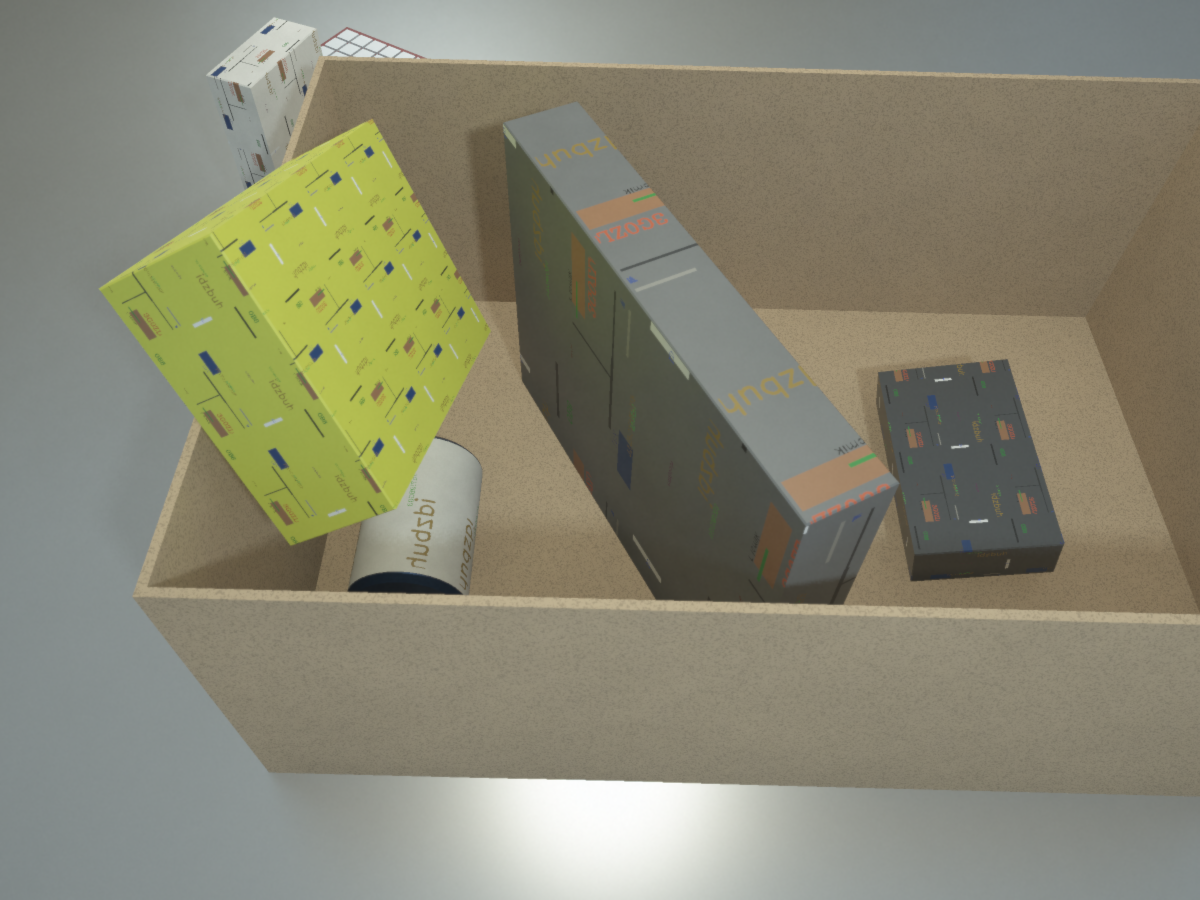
Which is farther out, the spot at pixel (x=370, y=594) or the spot at pixel (x=1118, y=256)? The farther one is the spot at pixel (x=1118, y=256).
Which is farther out, the spot at pixel (x=274, y=727) or the box located at (x=966, y=473)? The farther one is the box located at (x=966, y=473).
Which is farther out, the can located at (x=424, y=530) or the spot at pixel (x=1106, y=59)? The farther one is the spot at pixel (x=1106, y=59).
Which is farther out, the spot at pixel (x=463, y=849) or the spot at pixel (x=1069, y=63)? The farther one is the spot at pixel (x=1069, y=63).
What is the distance between the camera and the spot at pixel (x=425, y=414), in meters? That's 0.499 meters.
